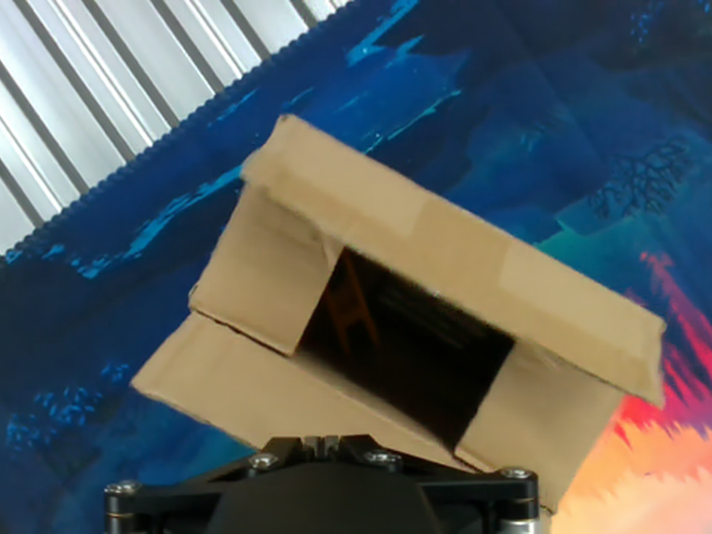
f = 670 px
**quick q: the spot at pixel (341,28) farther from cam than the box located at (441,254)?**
Yes

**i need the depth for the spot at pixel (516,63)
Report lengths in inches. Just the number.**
18.4

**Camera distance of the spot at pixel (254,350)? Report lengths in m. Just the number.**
0.325

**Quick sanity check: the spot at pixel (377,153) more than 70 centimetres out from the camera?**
No

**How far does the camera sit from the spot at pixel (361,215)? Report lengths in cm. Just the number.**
30.2

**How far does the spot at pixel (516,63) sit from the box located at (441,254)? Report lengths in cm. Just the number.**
22.3

